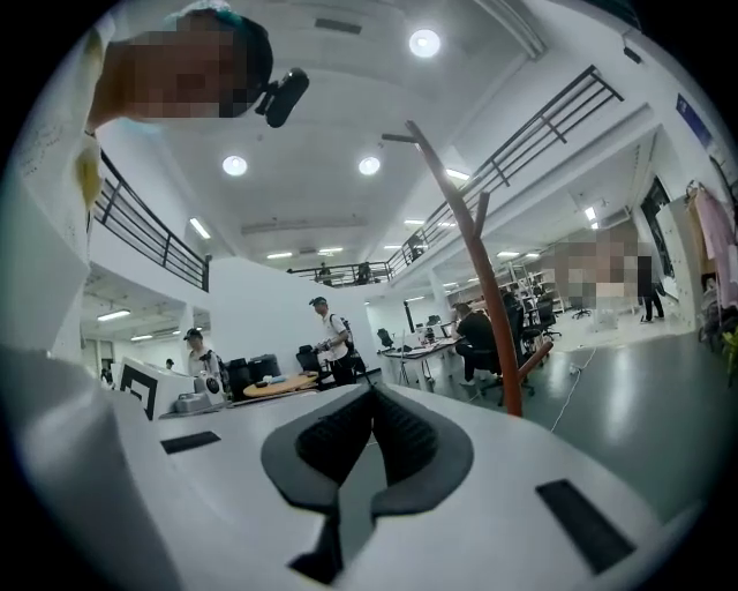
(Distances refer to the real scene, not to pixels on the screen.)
The distance from the point at (253, 253) to the point at (314, 263) is 3.4 metres.
The point at (467, 372) lies at roughly 2.3 metres from the camera.
Ranking the point at (479, 348) and the point at (302, 142) by depth, the farther comes out as the point at (302, 142).
distance from the point at (329, 291) to the point at (479, 348) is roughly 3.7 metres
